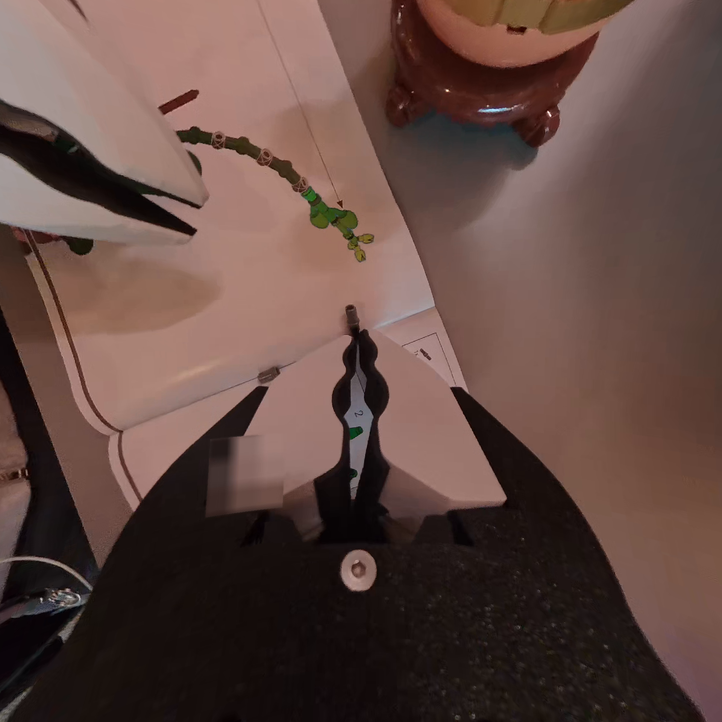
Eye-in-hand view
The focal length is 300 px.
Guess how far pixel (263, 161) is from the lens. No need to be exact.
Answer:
Maybe 14 cm.
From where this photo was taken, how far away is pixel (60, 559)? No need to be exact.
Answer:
Somewhere near 26 cm.
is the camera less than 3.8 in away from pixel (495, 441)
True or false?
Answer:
True
